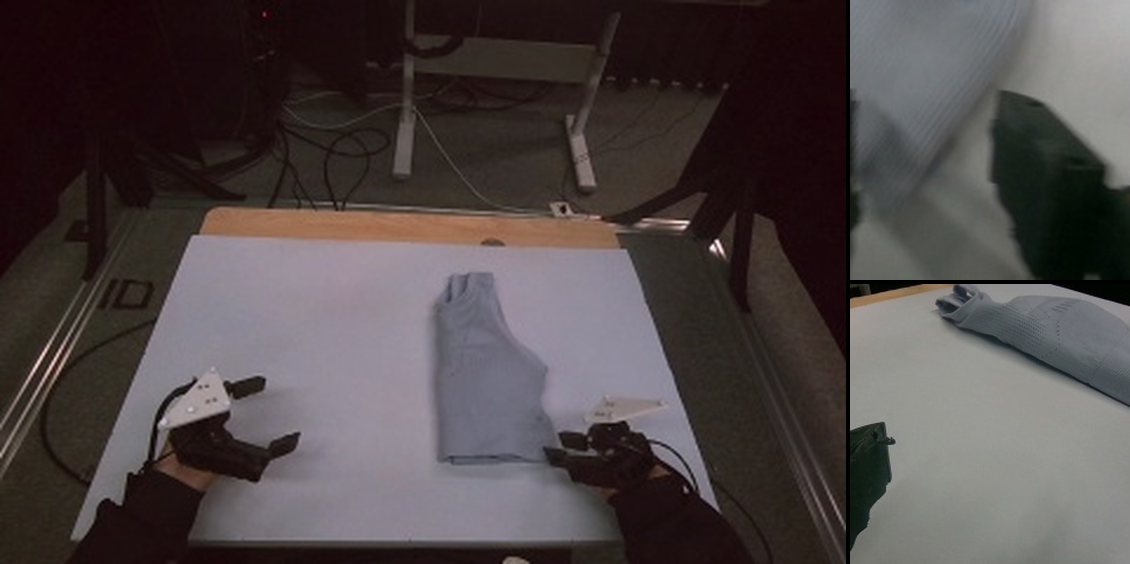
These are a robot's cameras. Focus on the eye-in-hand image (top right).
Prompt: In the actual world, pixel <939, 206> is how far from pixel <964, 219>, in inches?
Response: That's roughly 0.3 in.

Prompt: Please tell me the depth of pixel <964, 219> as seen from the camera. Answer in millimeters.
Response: I'd estimate 118 mm.

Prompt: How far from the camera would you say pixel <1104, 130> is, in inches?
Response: 5.1 in, roughly.

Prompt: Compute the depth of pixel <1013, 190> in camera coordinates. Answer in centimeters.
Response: Close to 8.9 cm.

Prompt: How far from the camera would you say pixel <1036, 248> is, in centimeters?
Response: Roughly 7.9 cm from the viewpoint.

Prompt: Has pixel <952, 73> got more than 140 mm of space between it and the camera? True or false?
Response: False.

